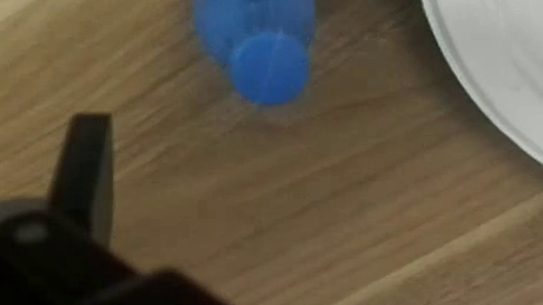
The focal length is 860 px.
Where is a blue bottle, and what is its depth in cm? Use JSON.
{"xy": [255, 1], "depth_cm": 20.6}
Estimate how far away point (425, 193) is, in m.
0.30
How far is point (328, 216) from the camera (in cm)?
30.9
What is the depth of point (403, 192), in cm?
30.6
